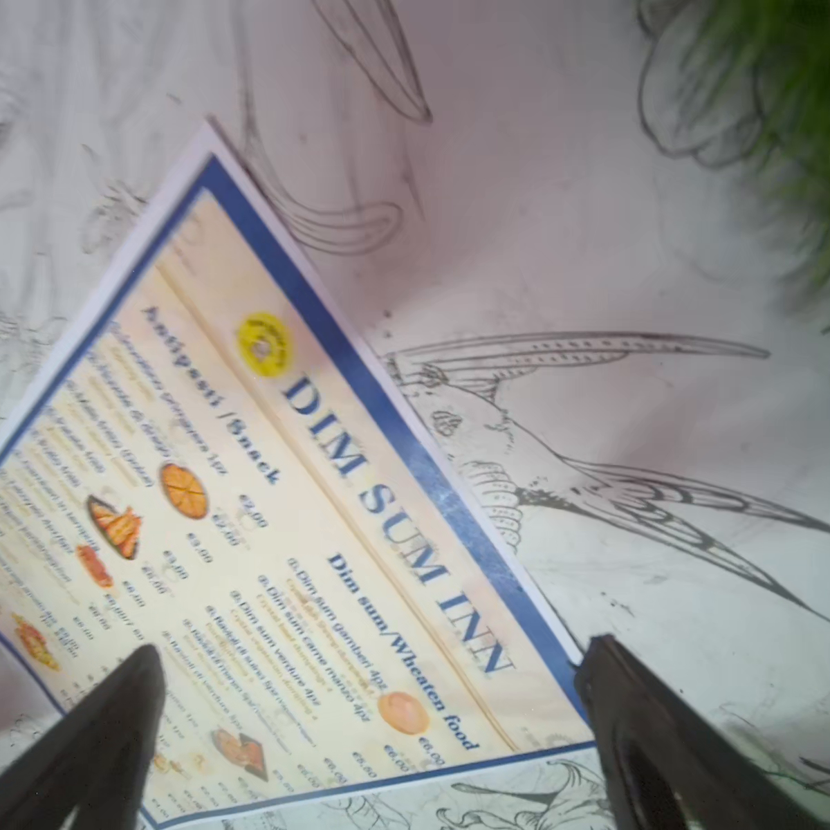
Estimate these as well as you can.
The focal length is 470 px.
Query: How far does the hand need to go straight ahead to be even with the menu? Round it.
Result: 7 centimetres
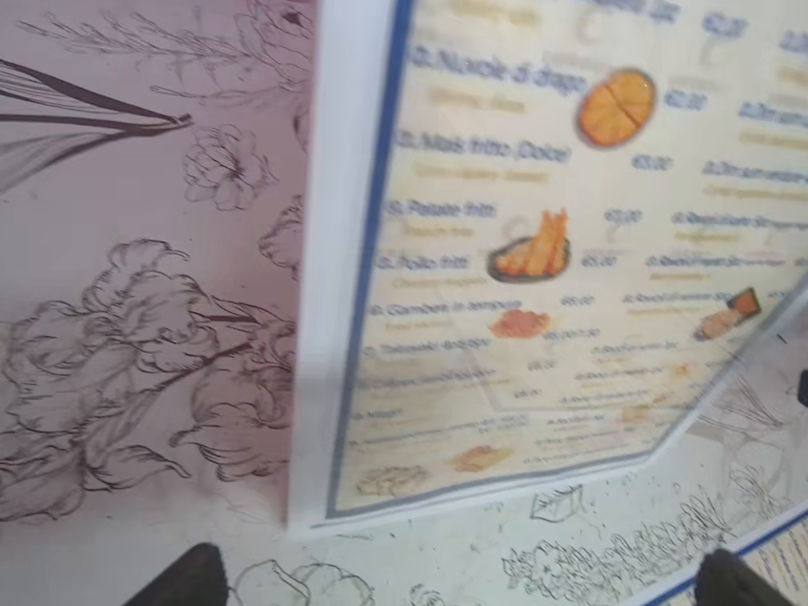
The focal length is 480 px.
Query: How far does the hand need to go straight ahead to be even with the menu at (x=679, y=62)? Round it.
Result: 7 centimetres
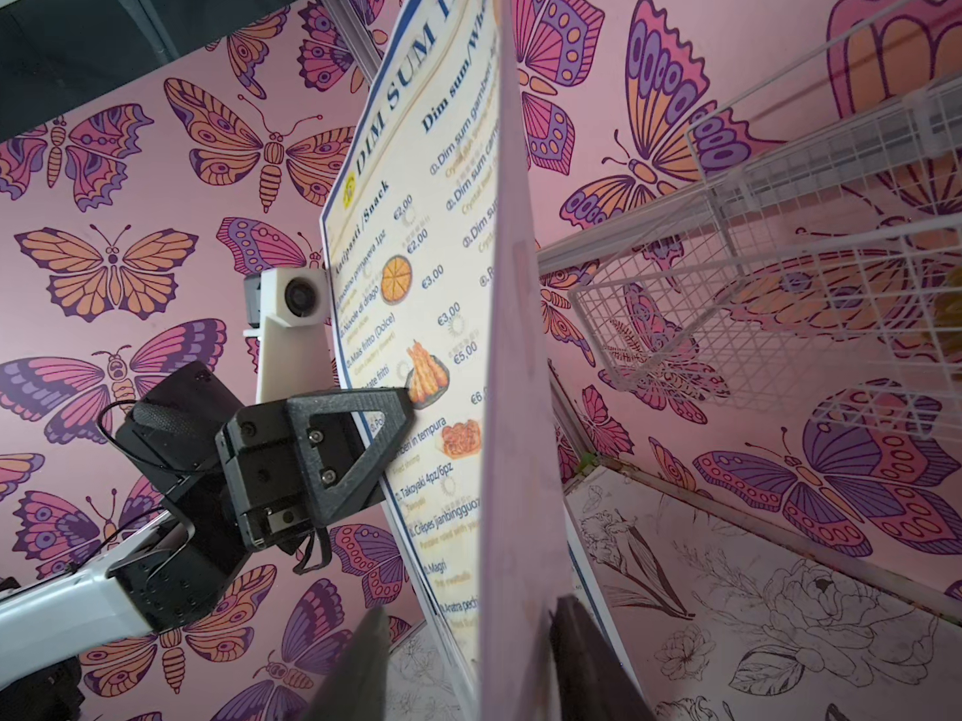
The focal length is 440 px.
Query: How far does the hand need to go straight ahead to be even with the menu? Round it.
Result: 13 centimetres
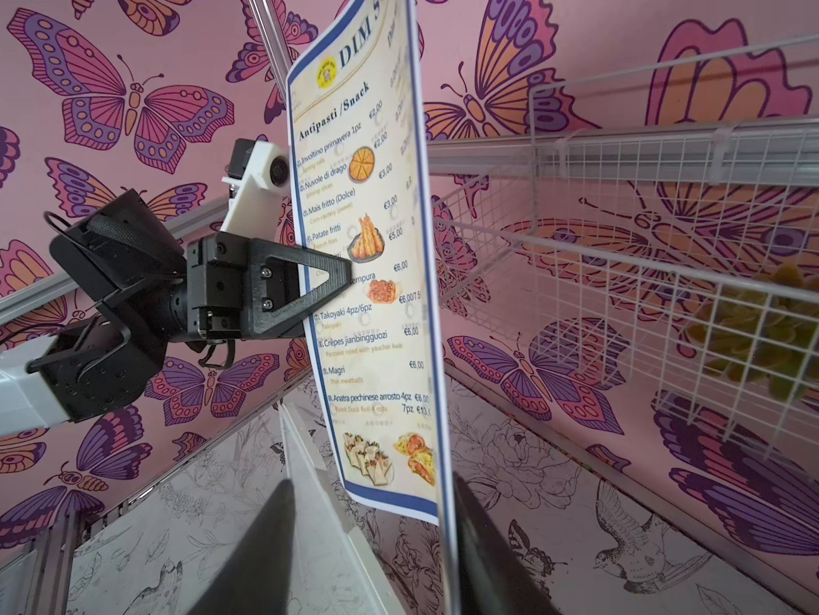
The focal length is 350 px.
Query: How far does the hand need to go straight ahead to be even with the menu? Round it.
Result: 16 centimetres
